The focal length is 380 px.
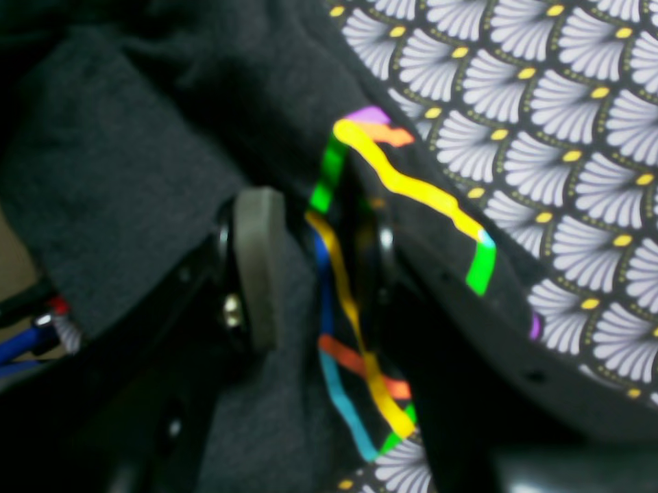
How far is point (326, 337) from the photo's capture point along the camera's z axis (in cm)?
13.6

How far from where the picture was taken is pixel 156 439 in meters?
0.064

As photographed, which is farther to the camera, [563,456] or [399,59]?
[399,59]

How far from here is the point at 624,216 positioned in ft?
0.489

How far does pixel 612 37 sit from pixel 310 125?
12.8 cm

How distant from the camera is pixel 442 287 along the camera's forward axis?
7.6 cm

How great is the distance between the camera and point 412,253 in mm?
86

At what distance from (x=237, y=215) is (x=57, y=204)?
0.336ft

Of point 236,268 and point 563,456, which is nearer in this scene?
point 563,456

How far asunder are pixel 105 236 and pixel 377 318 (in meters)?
0.113

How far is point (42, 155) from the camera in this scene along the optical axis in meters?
0.143

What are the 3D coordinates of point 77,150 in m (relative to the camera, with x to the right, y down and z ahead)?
(-0.097, -0.037, 0.141)

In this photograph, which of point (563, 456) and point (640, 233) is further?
point (640, 233)

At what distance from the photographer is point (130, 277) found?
142 millimetres

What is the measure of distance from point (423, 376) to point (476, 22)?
147 mm

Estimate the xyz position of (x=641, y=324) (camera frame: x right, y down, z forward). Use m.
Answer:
(0.120, 0.030, 0.148)

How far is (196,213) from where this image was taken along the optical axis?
0.469ft

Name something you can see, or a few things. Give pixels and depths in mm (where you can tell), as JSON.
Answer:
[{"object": "coloured line logo", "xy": [397, 181]}, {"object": "T-shirt", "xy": [116, 171], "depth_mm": 142}]
